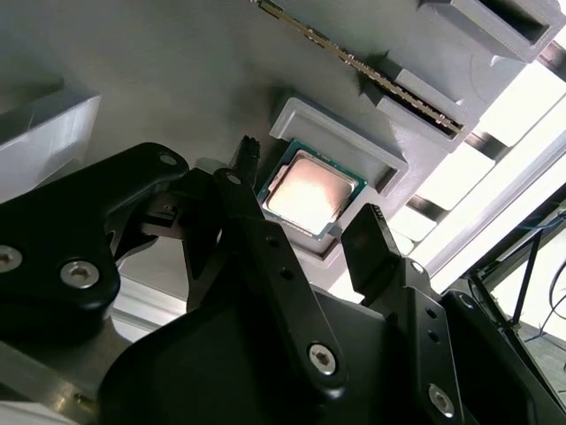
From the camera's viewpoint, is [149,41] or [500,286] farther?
[500,286]

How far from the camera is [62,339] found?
61mm

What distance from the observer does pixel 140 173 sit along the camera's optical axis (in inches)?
3.75

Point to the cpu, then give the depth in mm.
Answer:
[309,196], 151 mm

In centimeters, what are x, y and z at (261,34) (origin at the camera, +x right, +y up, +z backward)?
(-0.8, 6.6, -13.0)

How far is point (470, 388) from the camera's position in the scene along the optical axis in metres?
0.09

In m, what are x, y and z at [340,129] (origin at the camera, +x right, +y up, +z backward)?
(0.023, 0.032, -0.137)

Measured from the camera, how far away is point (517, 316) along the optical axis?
94.9 cm

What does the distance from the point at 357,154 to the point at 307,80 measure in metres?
0.04

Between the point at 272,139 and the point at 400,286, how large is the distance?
81mm

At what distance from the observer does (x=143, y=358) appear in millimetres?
57

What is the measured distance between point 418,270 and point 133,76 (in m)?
0.13

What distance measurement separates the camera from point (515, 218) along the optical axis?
7.05 inches

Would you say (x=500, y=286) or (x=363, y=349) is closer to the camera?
(x=363, y=349)

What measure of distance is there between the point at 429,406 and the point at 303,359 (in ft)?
0.08

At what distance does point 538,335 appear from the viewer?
57.16 inches

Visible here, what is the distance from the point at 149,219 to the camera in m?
0.10

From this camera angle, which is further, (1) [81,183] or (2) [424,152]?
(2) [424,152]

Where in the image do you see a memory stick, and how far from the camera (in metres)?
(354,60), 0.113 metres
